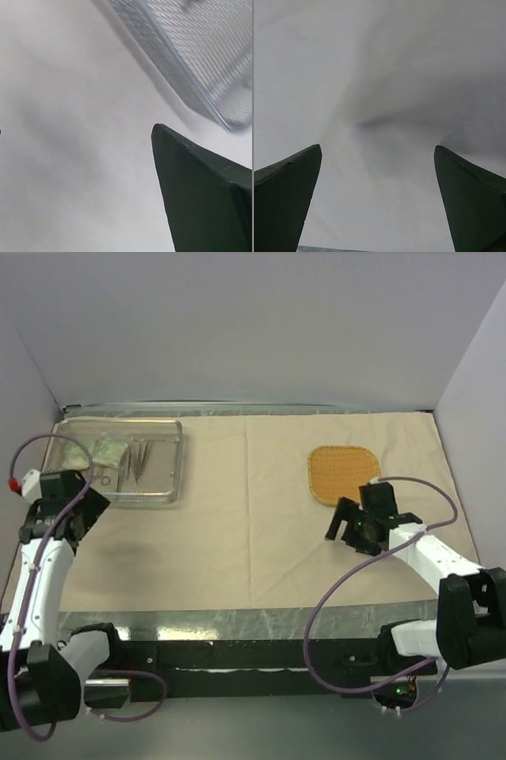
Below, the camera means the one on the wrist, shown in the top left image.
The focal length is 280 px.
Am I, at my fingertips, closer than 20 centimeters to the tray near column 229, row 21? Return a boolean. False
